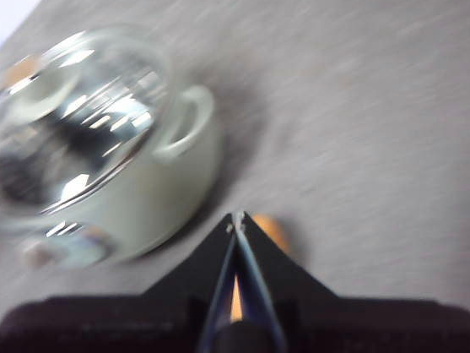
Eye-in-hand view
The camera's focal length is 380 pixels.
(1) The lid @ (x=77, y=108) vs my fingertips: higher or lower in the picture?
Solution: Higher
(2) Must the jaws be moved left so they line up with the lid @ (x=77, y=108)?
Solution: Yes
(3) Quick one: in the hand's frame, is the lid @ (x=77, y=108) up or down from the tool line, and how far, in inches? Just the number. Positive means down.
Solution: 1.8
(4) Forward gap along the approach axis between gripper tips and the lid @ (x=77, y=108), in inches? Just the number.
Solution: 12.6
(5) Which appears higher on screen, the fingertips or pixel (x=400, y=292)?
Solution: The fingertips
